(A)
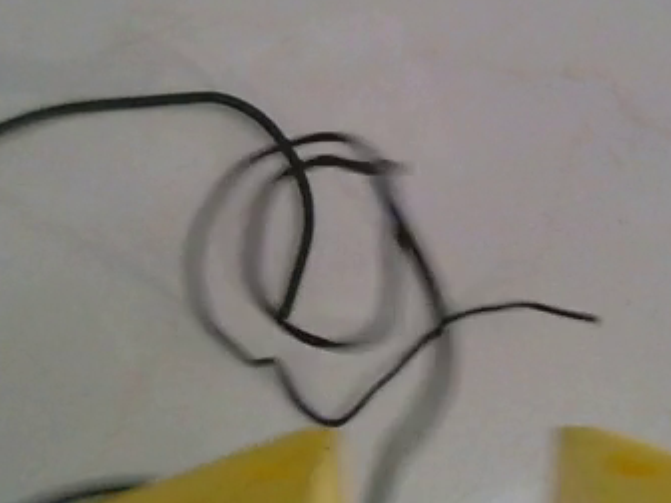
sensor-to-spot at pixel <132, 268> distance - 17.3 centimeters
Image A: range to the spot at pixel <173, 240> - 17.6 centimeters
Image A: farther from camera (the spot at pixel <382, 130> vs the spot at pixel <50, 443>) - the spot at pixel <382, 130>
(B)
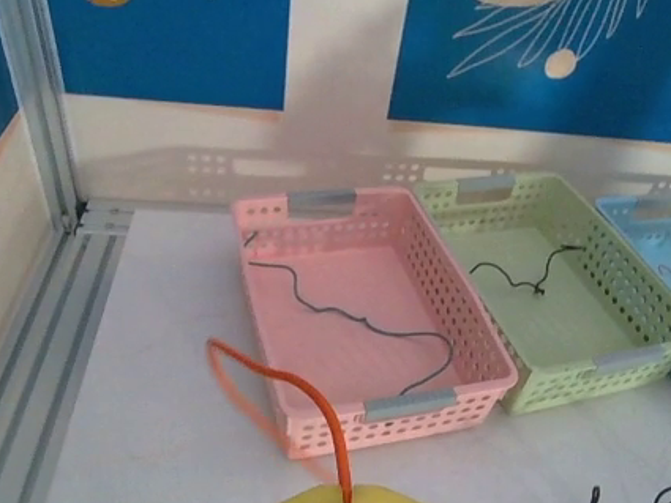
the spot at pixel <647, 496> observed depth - 54.2 centimeters
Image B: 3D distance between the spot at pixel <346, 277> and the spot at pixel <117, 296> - 25.1 centimeters
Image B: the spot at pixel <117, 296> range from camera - 66.0 centimeters
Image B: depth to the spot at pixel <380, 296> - 69.8 centimeters
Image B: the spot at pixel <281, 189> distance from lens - 81.7 centimeters
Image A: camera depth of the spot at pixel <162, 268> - 17.5 centimeters
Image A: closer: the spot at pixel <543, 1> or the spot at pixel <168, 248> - the spot at pixel <168, 248>
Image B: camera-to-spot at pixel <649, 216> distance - 78.7 centimeters
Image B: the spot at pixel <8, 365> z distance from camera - 59.6 centimeters
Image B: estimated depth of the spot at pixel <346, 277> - 71.3 centimeters
